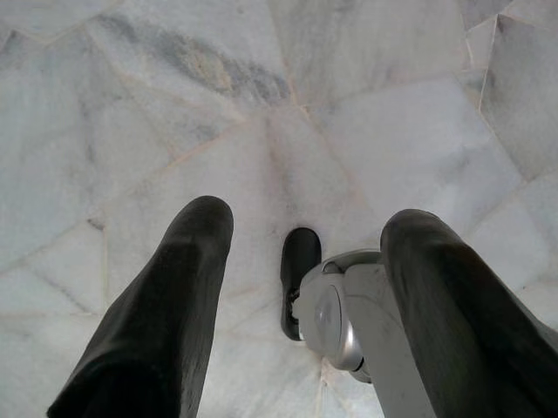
Tell me the distance from the viewpoint to the surface at (x=335, y=93).
roughly 66.8 centimetres
Tell me the distance from the viewpoint to the surface at (x=402, y=254).
roughly 9.0 centimetres
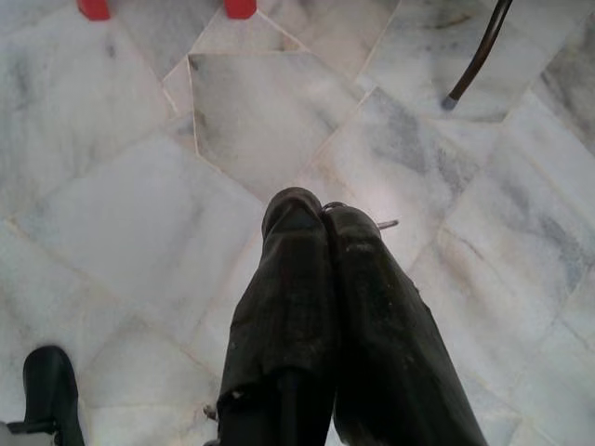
Tell me the distance from the viewpoint to the surface at (x=452, y=286).
roughly 71.1 centimetres
Tell me the distance from the viewpoint to the surface at (x=160, y=373).
roughly 62.3 centimetres
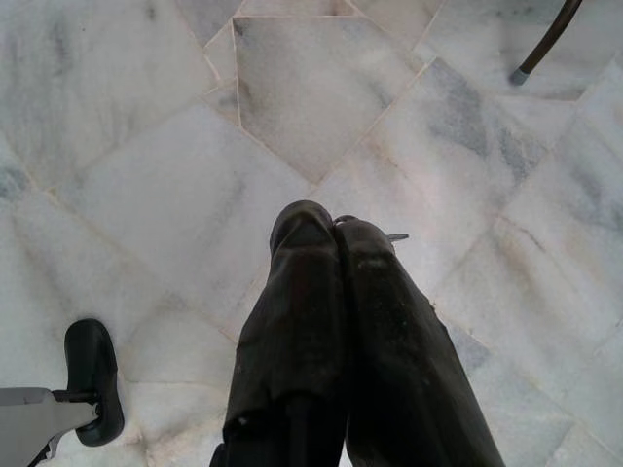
Tell me the distance from the viewpoint to the surface at (x=121, y=263).
roughly 65.1 centimetres
Tell me the distance from the viewpoint to the surface at (x=564, y=109).
roughly 72.1 centimetres
